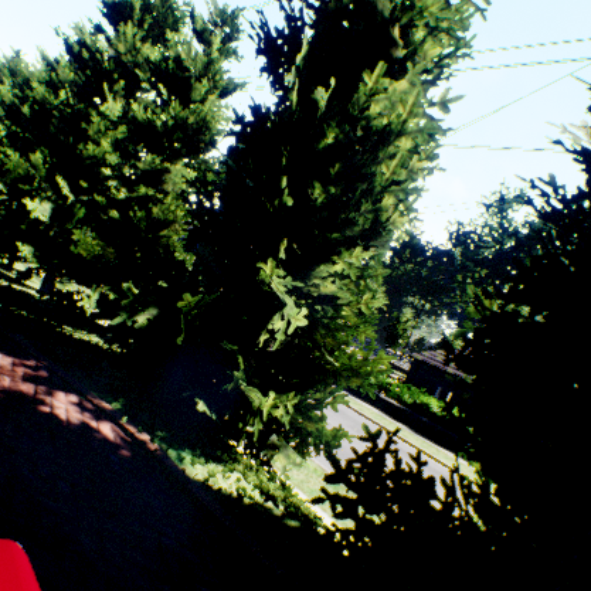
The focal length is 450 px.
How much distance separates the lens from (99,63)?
15.3m

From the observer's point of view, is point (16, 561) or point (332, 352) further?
point (332, 352)

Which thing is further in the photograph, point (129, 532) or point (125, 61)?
point (125, 61)

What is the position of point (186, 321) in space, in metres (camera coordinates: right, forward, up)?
(-1.57, 6.36, -0.40)

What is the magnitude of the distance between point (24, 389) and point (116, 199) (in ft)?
22.2

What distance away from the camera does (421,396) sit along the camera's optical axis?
80.1 feet

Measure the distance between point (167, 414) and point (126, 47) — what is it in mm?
13000

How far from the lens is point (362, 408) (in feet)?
75.4

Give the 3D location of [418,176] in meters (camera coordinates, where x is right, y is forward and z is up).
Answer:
(1.81, 7.15, 1.73)

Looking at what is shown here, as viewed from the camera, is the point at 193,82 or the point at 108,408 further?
the point at 193,82

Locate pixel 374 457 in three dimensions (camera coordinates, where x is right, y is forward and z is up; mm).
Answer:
(938, 5367, -1967)

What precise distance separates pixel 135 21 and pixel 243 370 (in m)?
13.7

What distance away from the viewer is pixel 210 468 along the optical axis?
605cm

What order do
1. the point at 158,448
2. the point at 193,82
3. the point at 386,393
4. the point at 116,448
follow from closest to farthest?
the point at 116,448 → the point at 158,448 → the point at 193,82 → the point at 386,393

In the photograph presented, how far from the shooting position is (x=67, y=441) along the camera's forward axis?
4964 millimetres

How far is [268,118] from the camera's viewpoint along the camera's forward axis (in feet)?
21.9

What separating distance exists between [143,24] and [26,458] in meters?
15.2

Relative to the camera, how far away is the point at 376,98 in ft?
22.2

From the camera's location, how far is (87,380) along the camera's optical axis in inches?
264

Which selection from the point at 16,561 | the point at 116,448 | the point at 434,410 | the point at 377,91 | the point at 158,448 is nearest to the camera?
the point at 16,561

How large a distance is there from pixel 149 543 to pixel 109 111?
582 inches

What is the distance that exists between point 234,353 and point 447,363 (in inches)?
142

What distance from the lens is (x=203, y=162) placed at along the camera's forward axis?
12.5m
